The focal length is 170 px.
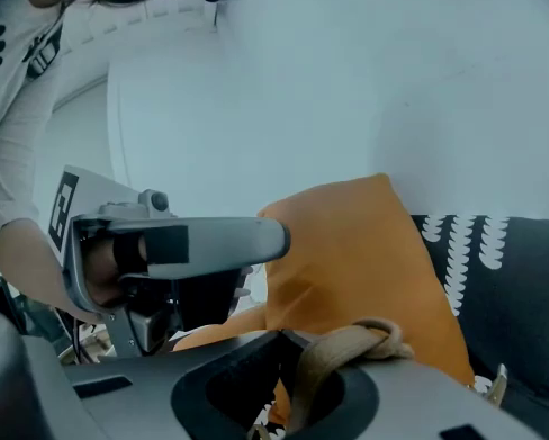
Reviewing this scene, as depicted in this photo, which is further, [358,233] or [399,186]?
[399,186]

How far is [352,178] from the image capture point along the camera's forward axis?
0.629 meters

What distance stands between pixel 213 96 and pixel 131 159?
2.811ft

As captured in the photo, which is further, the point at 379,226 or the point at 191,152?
the point at 191,152

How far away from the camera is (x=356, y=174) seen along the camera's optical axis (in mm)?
611

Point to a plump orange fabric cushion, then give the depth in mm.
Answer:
(350, 250), 286 mm

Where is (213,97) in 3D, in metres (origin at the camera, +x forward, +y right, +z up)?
(1.289, -0.516, 1.059)

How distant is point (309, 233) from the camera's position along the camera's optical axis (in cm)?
33.3

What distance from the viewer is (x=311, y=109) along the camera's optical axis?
745mm

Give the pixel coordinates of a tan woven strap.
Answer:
(350, 343)

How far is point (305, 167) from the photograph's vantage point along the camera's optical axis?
87.1cm

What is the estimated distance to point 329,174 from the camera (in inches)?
29.07

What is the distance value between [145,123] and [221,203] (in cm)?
98.9

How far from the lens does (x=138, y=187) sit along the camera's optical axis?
118.7cm

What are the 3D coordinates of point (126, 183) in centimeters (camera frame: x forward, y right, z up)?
(115.4, -120.5, 33.3)

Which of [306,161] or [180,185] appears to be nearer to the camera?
[306,161]

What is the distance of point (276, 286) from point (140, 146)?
160.9 cm

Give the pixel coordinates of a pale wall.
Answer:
(367,79)

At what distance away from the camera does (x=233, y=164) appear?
1.369 metres

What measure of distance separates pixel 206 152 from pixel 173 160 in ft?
0.891
